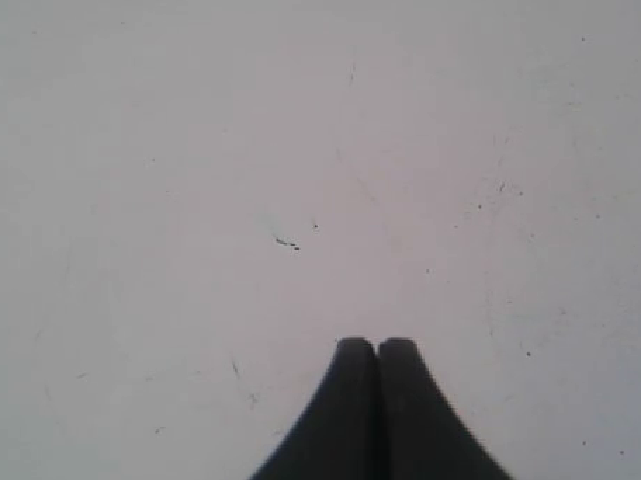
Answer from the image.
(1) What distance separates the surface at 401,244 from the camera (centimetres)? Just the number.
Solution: 30.8
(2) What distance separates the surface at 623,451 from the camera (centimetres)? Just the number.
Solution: 22.7
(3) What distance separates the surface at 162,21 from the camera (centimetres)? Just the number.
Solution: 50.4
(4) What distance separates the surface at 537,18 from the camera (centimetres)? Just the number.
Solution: 44.2
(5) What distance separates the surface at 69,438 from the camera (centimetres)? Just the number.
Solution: 26.7
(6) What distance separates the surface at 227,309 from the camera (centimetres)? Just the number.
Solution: 29.7
